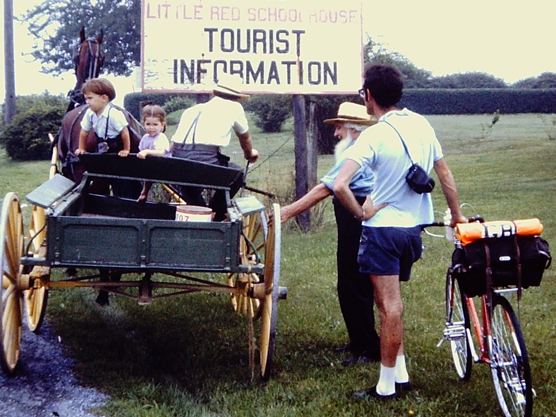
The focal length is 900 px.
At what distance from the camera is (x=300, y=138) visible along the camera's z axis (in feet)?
39.2

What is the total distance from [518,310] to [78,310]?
385 cm

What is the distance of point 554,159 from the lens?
2012 cm

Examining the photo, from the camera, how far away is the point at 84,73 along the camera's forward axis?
10.0 meters

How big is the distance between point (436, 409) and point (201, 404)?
1352 mm

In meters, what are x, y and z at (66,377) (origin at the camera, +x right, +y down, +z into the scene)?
(-1.34, 1.07, 5.62)

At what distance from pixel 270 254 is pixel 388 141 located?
1.14m

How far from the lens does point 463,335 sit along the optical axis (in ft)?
17.8

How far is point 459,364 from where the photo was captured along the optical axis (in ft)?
18.5

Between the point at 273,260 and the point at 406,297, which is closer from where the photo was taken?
the point at 273,260

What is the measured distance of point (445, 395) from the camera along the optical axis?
538 cm

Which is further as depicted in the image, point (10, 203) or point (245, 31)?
point (245, 31)

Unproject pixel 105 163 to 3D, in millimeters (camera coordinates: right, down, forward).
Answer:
(-1128, -294, 5851)

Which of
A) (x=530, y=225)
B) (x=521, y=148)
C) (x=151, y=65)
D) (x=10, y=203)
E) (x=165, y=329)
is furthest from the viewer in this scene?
(x=521, y=148)

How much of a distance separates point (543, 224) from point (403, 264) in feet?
23.3

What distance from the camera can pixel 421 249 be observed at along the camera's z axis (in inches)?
208

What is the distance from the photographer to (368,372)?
5.86m

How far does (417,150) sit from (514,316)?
43.8 inches

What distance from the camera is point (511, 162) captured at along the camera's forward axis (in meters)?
20.4

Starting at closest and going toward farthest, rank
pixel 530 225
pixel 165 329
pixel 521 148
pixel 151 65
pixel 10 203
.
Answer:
1. pixel 530 225
2. pixel 10 203
3. pixel 165 329
4. pixel 151 65
5. pixel 521 148

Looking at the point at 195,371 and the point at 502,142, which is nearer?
the point at 195,371

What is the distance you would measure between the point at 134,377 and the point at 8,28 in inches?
811

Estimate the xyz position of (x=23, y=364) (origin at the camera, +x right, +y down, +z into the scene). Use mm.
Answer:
(-1679, 1031, 5842)
